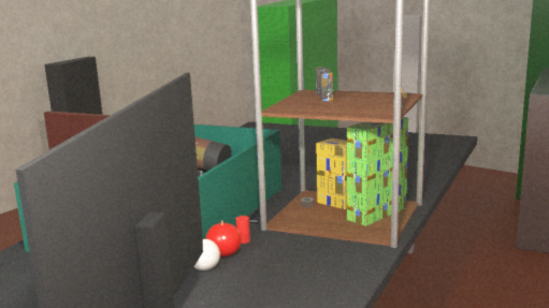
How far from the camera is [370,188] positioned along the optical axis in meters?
1.583

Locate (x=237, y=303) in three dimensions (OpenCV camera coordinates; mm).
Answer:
(-70, 285, 1273)

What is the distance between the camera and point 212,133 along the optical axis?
1.938 metres

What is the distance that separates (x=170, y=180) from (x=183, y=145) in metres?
0.085

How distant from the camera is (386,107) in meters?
1.533

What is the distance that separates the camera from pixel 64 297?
2.391ft

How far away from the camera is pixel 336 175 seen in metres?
1.698

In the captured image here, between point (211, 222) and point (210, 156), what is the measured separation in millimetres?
208

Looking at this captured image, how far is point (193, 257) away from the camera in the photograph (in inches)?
47.02

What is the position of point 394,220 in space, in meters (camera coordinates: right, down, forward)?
(0.260, 0.145, 1.478)

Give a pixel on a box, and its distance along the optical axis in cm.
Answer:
(374, 171), 158.2 cm

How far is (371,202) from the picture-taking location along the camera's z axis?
1596mm

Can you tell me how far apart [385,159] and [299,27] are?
1.335ft

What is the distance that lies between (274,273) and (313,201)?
37.2 cm

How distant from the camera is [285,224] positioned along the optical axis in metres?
1.624

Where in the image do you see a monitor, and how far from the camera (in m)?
[119,266], 0.875 m
